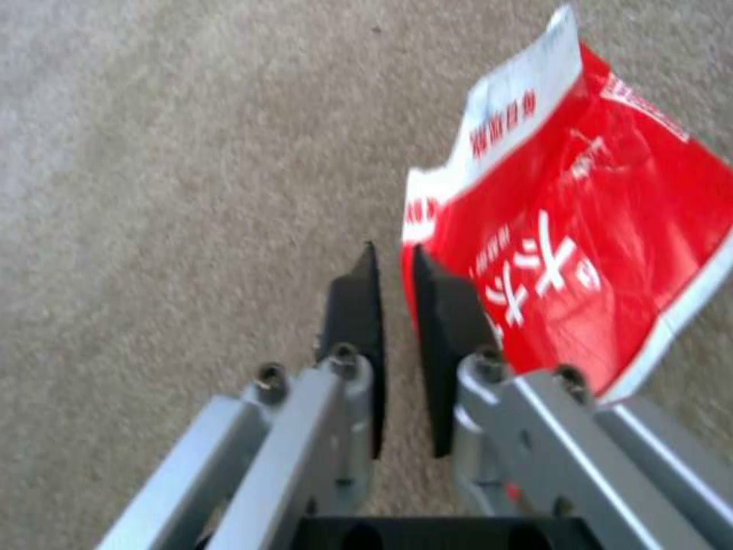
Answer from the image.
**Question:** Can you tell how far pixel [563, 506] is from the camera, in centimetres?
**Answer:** 6.6 centimetres

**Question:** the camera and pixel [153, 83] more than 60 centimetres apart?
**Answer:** No

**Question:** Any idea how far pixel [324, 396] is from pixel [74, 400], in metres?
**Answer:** 0.189 metres

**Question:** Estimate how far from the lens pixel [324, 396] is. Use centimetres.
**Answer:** 7.6 centimetres

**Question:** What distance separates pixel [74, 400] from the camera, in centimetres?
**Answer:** 19.3 centimetres

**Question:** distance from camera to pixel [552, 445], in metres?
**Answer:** 0.067 metres

